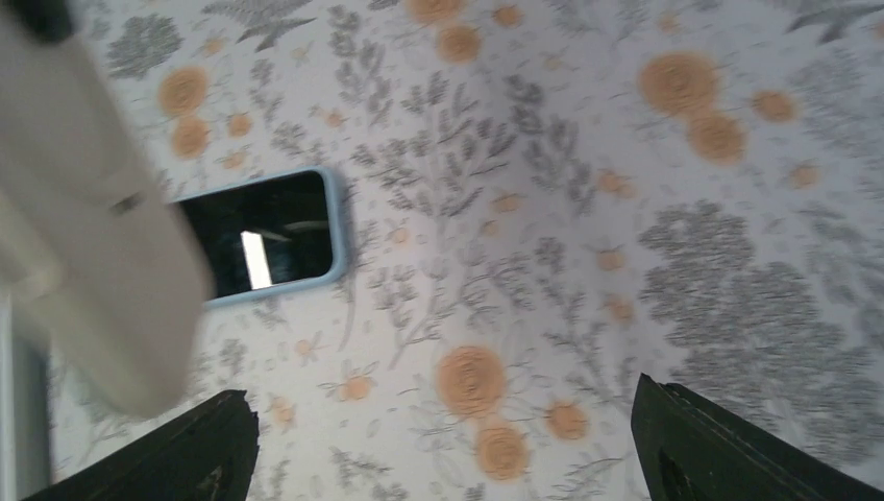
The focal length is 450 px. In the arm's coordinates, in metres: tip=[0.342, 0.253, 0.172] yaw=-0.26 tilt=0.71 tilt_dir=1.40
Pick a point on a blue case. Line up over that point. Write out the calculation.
Blue case: at (329, 180)
Where the gripper would land: (480, 390)
Error right in the picture ≈ -0.091 m
Error up in the picture ≈ 0.127 m
Picture right, in the arm's axes = (cos(yaw), sin(yaw)) = (cos(-0.26), sin(-0.26)) = (0.966, -0.257)
Picture up, in the arm's axes = (-sin(yaw), cos(yaw)) = (0.257, 0.966)
Move = error right × picture right + error up × picture up = -0.091 × (0.966, -0.257) + 0.127 × (0.257, 0.966) = (-0.055, 0.146) m
New position = tip + move = (0.342, 0.253) + (-0.055, 0.146) = (0.287, 0.399) m
Length of the move = √((-0.055)² + 0.146²) = 0.156 m
Lined up to begin with (within 0.02 m)? 0.156 ≥ 0.02, so no
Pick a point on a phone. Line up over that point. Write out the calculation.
Phone: at (268, 221)
Where the gripper would land: (480, 390)
Error right in the picture ≈ -0.131 m
Error up in the picture ≈ 0.103 m
Picture right, in the arm's axes = (cos(yaw), sin(yaw)) = (cos(-0.26), sin(-0.26)) = (0.966, -0.257)
Picture up, in the arm's axes = (-sin(yaw), cos(yaw)) = (0.257, 0.966)
Move = error right × picture right + error up × picture up = -0.131 × (0.966, -0.257) + 0.103 × (0.257, 0.966) = (-0.100, 0.133) m
New position = tip + move = (0.342, 0.253) + (-0.100, 0.133) = (0.242, 0.386) m
Length of the move = √((-0.100)² + 0.133²) = 0.166 m
Lined up to begin with (within 0.02 m)? 0.166 ≥ 0.02, so no
